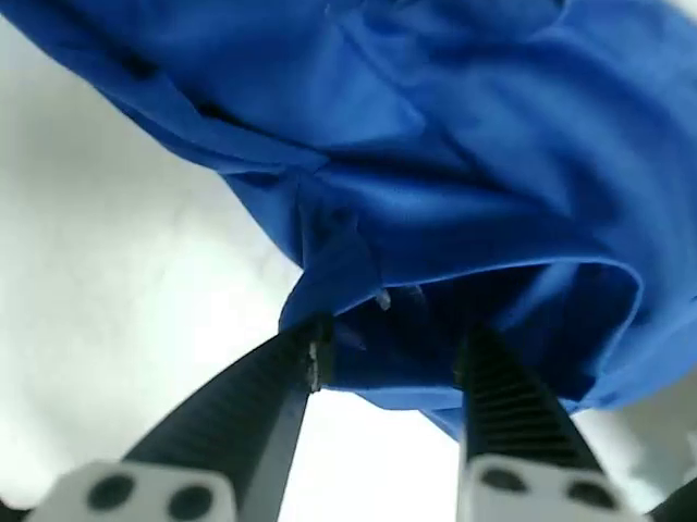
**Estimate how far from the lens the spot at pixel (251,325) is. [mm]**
approx. 193 mm

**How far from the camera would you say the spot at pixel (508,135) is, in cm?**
approx. 14.1 cm

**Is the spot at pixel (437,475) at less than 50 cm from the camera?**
yes

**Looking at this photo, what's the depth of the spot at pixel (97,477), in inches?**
approx. 2.8 in

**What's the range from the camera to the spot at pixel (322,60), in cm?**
approx. 13.6 cm

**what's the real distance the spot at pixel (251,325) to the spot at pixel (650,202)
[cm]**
approx. 14.3 cm

